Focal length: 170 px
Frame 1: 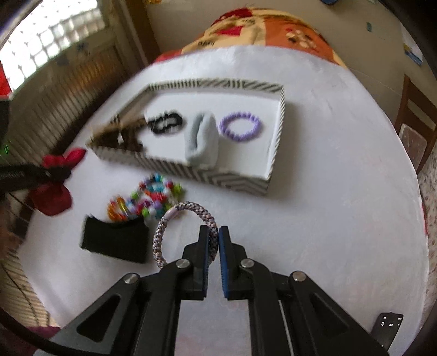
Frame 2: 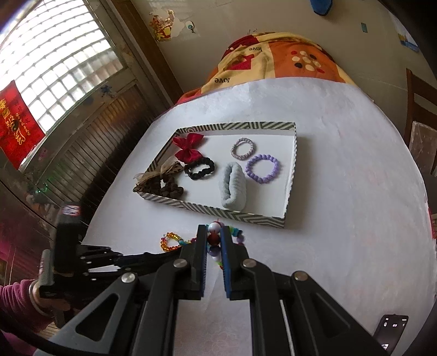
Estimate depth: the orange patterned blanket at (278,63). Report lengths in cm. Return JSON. {"answer_cm": 42}
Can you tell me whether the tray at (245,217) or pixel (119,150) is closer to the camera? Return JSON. {"answer": "tray at (245,217)"}
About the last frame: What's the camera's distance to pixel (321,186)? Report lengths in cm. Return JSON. {"answer_cm": 24}
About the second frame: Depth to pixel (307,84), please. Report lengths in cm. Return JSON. {"answer_cm": 35}
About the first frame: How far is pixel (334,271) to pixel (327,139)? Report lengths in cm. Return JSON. {"answer_cm": 20}
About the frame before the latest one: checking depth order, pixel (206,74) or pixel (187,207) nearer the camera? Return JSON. {"answer": "pixel (187,207)"}
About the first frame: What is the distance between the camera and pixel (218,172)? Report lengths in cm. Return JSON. {"answer_cm": 18}
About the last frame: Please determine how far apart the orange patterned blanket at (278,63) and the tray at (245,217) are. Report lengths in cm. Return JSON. {"answer_cm": 53}
